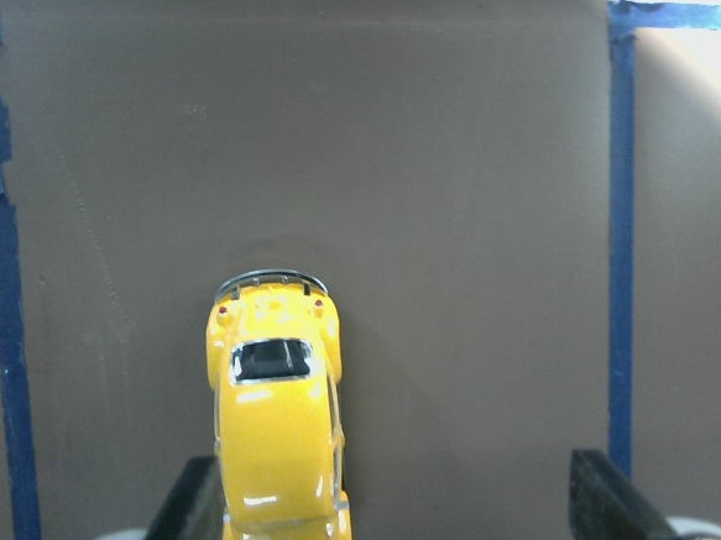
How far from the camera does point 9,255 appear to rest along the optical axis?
210 mm

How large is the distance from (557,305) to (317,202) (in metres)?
0.106

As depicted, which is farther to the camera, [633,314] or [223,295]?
[633,314]

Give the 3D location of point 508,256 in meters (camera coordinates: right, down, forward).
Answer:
(0.059, -0.005, 0.230)

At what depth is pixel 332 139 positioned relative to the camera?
21.9 centimetres

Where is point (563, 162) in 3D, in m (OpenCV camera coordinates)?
(0.081, -0.043, 0.229)

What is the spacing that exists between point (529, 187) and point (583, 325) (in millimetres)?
61

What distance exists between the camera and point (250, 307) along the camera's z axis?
0.197 m

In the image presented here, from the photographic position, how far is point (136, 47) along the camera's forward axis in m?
0.209

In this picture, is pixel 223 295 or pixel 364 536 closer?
pixel 223 295

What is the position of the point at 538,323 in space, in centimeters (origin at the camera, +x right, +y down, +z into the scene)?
(7.2, 2.2, 23.3)

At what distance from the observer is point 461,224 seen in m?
0.227

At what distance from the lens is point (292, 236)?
0.724 ft

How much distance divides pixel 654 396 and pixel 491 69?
151mm

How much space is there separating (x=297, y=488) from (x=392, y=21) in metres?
0.170

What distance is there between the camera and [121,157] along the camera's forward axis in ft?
0.694

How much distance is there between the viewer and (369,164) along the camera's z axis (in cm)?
22.1

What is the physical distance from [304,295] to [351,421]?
0.193ft

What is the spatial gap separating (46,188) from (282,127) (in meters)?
0.090

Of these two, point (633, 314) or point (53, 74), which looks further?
point (633, 314)

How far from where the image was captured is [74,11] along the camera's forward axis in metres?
0.205
